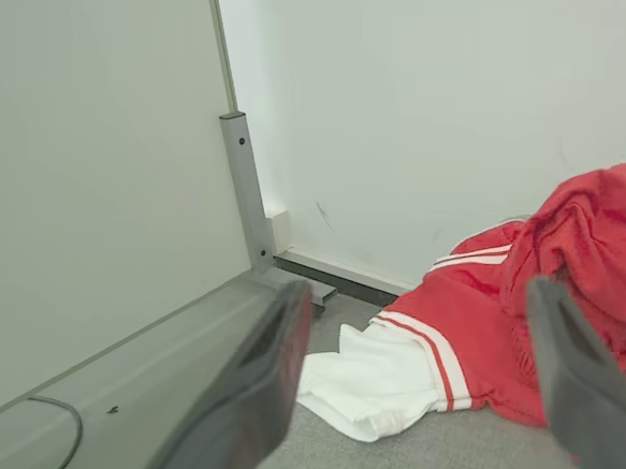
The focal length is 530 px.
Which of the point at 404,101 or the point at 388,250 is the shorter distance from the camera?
the point at 404,101
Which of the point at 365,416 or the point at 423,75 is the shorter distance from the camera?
the point at 365,416
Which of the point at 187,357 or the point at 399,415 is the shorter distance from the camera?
the point at 399,415
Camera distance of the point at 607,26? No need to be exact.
567 millimeters
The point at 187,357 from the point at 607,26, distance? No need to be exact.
853 millimeters
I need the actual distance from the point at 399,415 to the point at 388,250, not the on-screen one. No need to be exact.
628 millimeters
